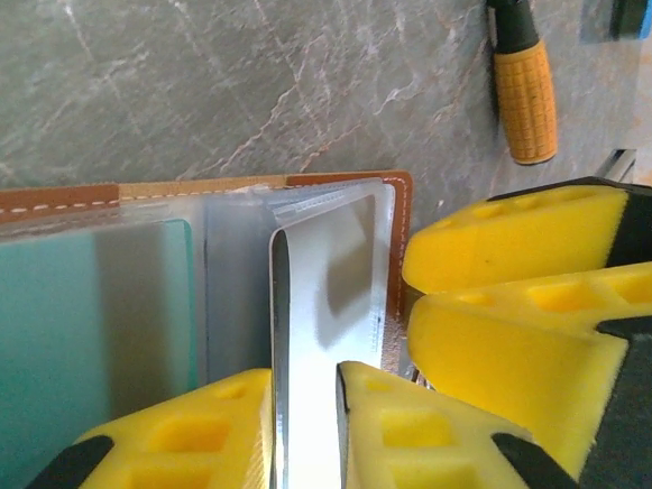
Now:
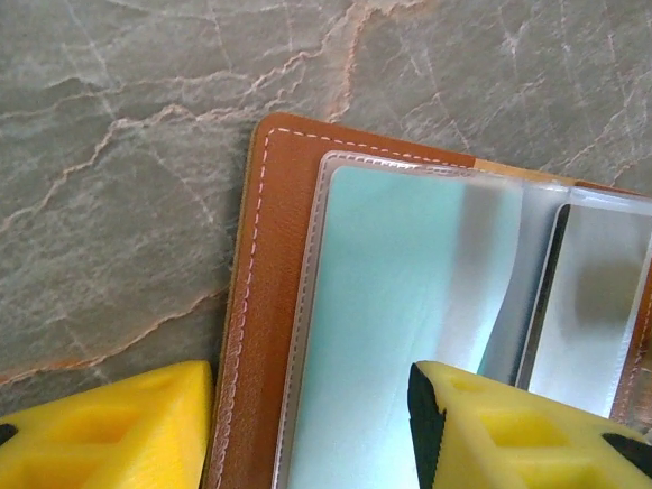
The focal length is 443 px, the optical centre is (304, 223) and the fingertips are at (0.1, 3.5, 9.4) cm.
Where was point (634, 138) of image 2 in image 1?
[319, 119]
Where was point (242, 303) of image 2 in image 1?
out of view
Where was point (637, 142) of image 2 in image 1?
[325, 124]
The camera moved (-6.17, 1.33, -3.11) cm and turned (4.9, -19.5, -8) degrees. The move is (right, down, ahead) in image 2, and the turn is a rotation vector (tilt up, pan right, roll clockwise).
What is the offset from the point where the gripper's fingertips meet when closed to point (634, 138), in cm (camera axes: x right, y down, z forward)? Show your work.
In image 1: (319, 119)
Lens distortion: small
With the camera's turn undone = (319, 119) rotated by (-4.9, 19.5, 8) degrees = (489, 166)
Shift in x = 489 - 634 = -145 px
Pixels from centre = 489 - 304 = 185 px
Depth = (focal length * move right - pixels from centre * move ahead) / shift = (443 * (-6.17) - 185 * (-3.11)) / (-145) = (-2733.31 - (-575.35)) / (-145) = -2157.96 / (-145) = 14.9 cm
Right of the camera ~ 11.3 cm
Down from the camera ~ -2.9 cm
From the fingertips = (right, down, depth) - fingertips = (11.3, -2.9, 14.9) - (0.1, 3.5, 9.4) = (11.2, -6.4, 5.5) cm
If I closed now, would that point be between the fingertips? no
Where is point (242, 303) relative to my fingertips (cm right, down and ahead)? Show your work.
In image 1: out of view, so can't triangulate
Depth by eye ~ 8.8 cm
Right of the camera = (x - centre x) * depth / focal length = (242 - 304) * 8.8 / 443 = -1.2 cm
Down from the camera = (y - centre y) * depth / focal length = (303 - 223) * 8.8 / 443 = 1.6 cm
From the fingertips = (right, down, depth) - fingertips = (-1.2, 1.6, 8.8) - (0.1, 3.5, 9.4) = (-1.3, -1.9, -0.6) cm
If I closed now, would that point be between the fingertips? no
